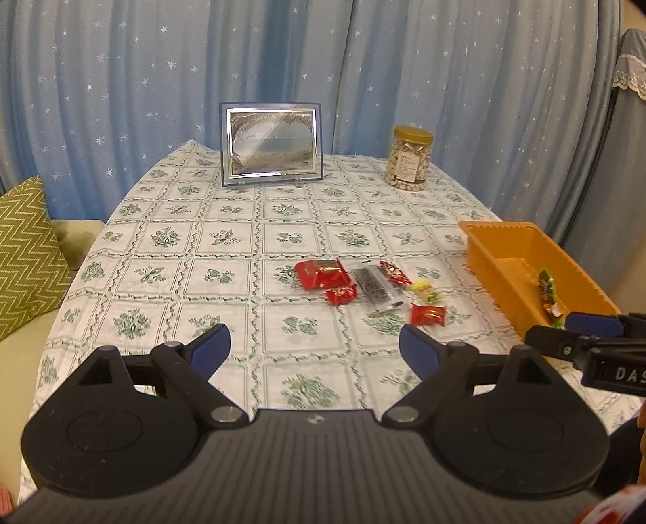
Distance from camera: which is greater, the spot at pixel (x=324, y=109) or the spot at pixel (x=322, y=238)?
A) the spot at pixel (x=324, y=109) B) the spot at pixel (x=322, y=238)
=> A)
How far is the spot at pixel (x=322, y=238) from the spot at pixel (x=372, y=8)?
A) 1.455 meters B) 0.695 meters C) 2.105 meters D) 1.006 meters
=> B)
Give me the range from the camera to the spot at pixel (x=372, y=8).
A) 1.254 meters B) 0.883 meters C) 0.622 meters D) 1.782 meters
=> C)
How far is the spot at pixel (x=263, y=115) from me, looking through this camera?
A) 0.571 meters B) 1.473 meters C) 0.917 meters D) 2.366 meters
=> A)
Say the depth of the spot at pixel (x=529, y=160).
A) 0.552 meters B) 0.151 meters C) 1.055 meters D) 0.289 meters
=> C)
